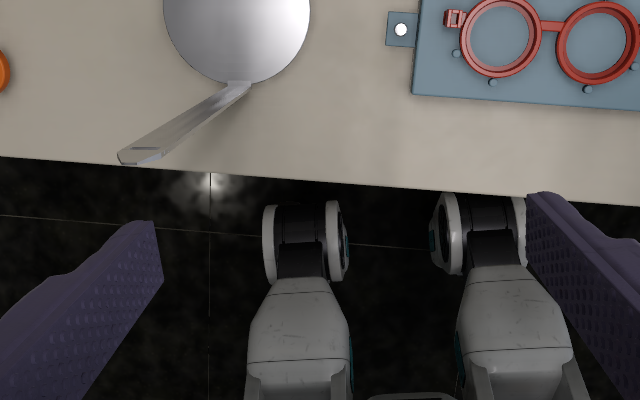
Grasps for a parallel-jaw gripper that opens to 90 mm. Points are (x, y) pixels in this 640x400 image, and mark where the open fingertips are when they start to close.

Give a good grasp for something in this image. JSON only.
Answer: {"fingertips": [[152, 114], [156, 172]]}

